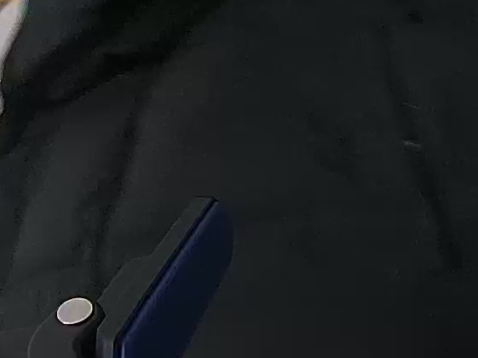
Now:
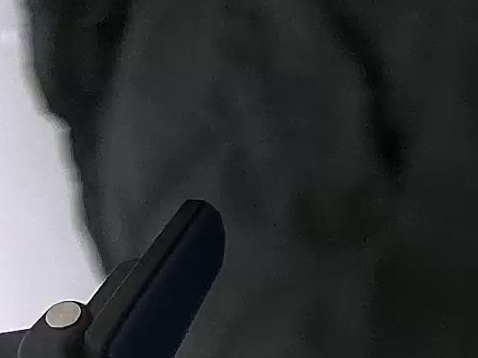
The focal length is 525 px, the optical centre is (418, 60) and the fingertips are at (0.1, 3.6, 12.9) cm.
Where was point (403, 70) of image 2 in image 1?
[464, 217]
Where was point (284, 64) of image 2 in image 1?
[368, 183]
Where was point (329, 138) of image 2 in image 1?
[400, 244]
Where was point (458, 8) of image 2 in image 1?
out of view
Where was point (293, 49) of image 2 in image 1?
[379, 177]
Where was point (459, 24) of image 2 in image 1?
out of view
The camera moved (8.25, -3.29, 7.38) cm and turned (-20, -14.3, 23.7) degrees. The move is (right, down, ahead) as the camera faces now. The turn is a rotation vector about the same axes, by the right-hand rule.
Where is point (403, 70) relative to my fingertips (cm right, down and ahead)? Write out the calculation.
Same point in image 1: (464, 217)
Lens distortion: small
With the camera's turn undone = (464, 217) rotated by (20, 14.3, -23.7) degrees = (620, -23)
Shift in x = 620 - 403 = 217 px
Pixels from centre = 620 - 418 = 202 px
Depth = (focal length * move right - pixels from centre * move ahead) / shift = (525 * 8.25 - 202 * 7.38) / 217 = (4331.25 - 1490.76) / 217 = 2840.49 / 217 = 13.1 cm
Right of the camera = (x - centre x) * depth / focal length = (403 - 418) * 13.1 / 525 = -0.4 cm
Down from the camera = (y - centre y) * depth / focal length = (70 - 60) * 13.1 / 525 = 0.2 cm
From the fingertips = (right, down, depth) - fingertips = (-0.4, 0.2, 13.1) - (0.1, 3.6, 12.9) = (-0.5, -3.4, 0.2) cm
Between the fingers? no
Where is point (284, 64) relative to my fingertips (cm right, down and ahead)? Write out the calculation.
Same point in image 1: (368, 183)
Lens distortion: small
With the camera's turn undone = (368, 183) rotated by (20, 14.3, -23.7) degrees = (513, -16)
Shift in x = 513 - 284 = 229 px
Pixels from centre = 513 - 418 = 95 px
Depth = (focal length * move right - pixels from centre * move ahead) / shift = (525 * 8.25 - 95 * 7.38) / 229 = (4331.25 - 701.1) / 229 = 3630.15 / 229 = 15.9 cm
Right of the camera = (x - centre x) * depth / focal length = (284 - 418) * 15.9 / 525 = -4.1 cm
Down from the camera = (y - centre y) * depth / focal length = (64 - 60) * 15.9 / 525 = 0.1 cm
From the fingertips = (right, down, depth) - fingertips = (-4.1, 0.1, 15.9) - (0.1, 3.6, 12.9) = (-4.2, -3.5, 3.0) cm
Between the fingers? no
